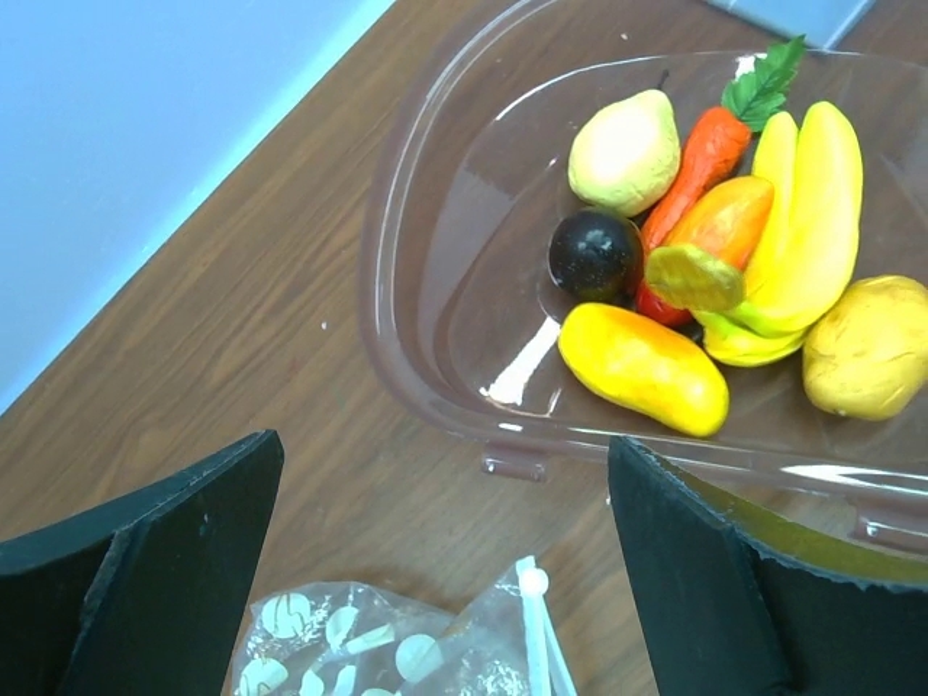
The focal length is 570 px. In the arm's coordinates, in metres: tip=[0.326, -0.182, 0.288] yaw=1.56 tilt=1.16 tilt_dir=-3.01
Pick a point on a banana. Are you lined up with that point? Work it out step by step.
Banana: pixel (814, 257)
Where the gripper would land, going straight down: (573, 494)
Gap right in the picture ~ 0.158 m
Gap up in the picture ~ 0.132 m
Picture right, in the arm's axes = (cos(yaw), sin(yaw)) = (cos(1.56), sin(1.56)) = (0.011, 1.000)
Picture up, in the arm's axes = (-sin(yaw), cos(yaw)) = (-1.000, 0.011)
Move = gap right * picture right + gap up * picture up = 0.158 * (0.011, 1.000) + 0.132 * (-1.000, 0.011) = (-0.130, 0.159) m
Goal = tip + move = (0.326, -0.182) + (-0.130, 0.159) = (0.196, -0.023) m
Distance to move = sqrt((-0.130)**2 + 0.159**2) = 0.205 m
Lined up (within 0.02 m)? 0.205 >= 0.02, so no
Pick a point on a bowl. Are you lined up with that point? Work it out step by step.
Bowl: pixel (461, 305)
Where the gripper would land, going straight down: (573, 494)
Gap right in the picture ~ -0.082 m
Gap up in the picture ~ 0.149 m
Picture right, in the arm's axes = (cos(yaw), sin(yaw)) = (cos(1.56), sin(1.56)) = (0.011, 1.000)
Picture up, in the arm's axes = (-sin(yaw), cos(yaw)) = (-1.000, 0.011)
Move = gap right * picture right + gap up * picture up = -0.082 * (0.011, 1.000) + 0.149 * (-1.000, 0.011) = (-0.150, -0.080) m
Goal = tip + move = (0.326, -0.182) + (-0.150, -0.080) = (0.176, -0.262) m
Distance to move = sqrt((-0.150)**2 + (-0.080)**2) = 0.170 m
Lined up (within 0.02 m)? 0.170 >= 0.02, so no
